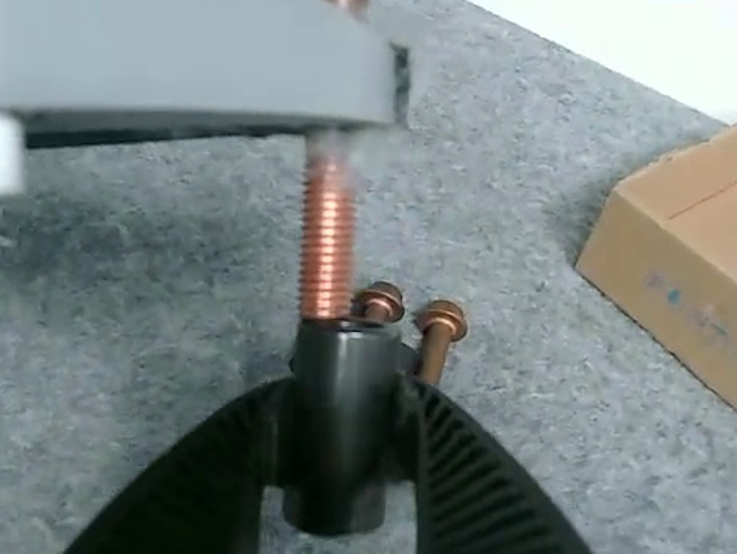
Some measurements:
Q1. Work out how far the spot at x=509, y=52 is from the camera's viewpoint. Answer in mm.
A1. about 455mm

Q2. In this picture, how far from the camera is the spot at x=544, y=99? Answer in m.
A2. about 0.419m

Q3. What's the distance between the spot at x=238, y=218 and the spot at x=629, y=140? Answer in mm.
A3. about 239mm

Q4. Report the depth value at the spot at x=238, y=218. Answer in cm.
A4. about 30.8cm

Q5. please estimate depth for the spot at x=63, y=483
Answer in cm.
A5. about 21.5cm

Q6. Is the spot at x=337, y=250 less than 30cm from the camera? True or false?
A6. true

